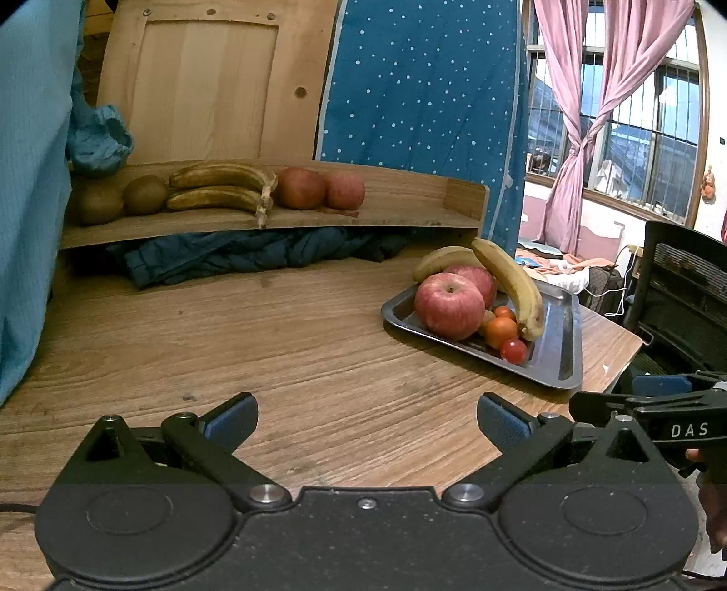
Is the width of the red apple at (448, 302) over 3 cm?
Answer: yes
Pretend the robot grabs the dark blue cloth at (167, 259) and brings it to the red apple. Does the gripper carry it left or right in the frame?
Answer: right
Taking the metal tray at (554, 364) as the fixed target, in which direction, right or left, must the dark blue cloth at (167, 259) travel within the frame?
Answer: right
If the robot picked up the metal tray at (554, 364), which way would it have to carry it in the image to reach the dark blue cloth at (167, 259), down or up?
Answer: up
